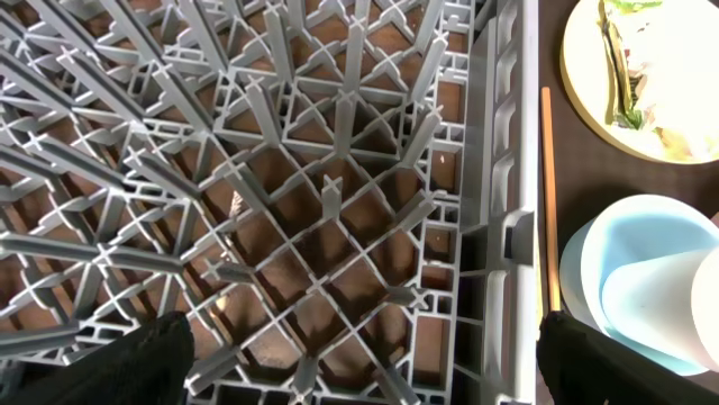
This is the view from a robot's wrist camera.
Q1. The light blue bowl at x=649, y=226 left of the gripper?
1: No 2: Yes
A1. 1

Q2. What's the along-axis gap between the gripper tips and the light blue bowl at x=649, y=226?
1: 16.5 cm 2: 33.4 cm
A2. 1

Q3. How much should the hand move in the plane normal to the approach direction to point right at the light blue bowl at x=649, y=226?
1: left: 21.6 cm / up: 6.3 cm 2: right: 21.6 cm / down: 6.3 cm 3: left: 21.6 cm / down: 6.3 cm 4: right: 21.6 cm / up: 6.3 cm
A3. 2

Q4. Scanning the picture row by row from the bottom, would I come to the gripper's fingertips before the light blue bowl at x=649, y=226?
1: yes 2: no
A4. 1

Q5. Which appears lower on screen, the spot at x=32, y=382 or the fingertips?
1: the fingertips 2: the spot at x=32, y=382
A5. 2

